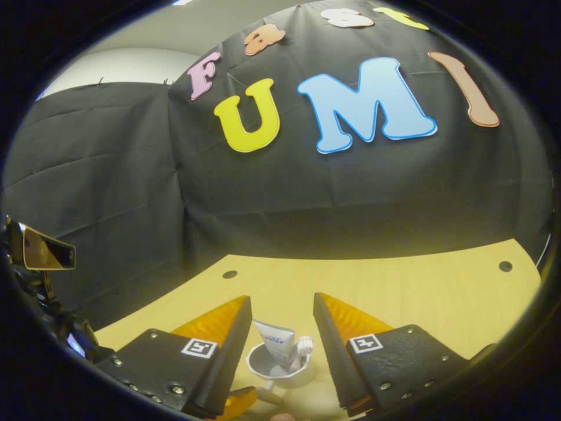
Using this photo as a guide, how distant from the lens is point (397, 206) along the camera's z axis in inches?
17.44

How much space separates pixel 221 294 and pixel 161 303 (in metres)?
0.239

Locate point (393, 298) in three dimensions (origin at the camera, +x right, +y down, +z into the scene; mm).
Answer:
(248, 215, 312)

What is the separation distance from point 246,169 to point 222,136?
8.39 inches

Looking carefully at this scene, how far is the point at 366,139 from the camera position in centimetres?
45.0

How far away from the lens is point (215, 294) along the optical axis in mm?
507

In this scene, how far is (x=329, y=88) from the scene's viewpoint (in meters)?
0.453

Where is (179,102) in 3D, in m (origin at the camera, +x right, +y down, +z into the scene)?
(-0.608, -0.757, 0.836)

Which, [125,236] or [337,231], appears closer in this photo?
[337,231]

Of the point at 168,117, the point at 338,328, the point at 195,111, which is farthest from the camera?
the point at 168,117

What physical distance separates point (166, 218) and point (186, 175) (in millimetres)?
301

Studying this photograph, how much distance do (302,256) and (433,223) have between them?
0.495m

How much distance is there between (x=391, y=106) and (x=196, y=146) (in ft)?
2.893

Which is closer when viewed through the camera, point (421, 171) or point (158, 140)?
point (421, 171)

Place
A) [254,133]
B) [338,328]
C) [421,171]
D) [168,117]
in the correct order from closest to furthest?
[338,328]
[421,171]
[254,133]
[168,117]

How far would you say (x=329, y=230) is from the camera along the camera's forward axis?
606mm

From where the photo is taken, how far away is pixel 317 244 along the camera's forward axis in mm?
654

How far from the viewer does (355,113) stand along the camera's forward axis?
1.445 ft

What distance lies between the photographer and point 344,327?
0.085 m

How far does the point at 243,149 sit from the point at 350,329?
29.69 inches

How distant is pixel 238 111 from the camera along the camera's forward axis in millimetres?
686

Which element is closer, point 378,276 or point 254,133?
point 378,276

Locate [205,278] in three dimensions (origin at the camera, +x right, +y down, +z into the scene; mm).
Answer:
(-283, 289, 630)
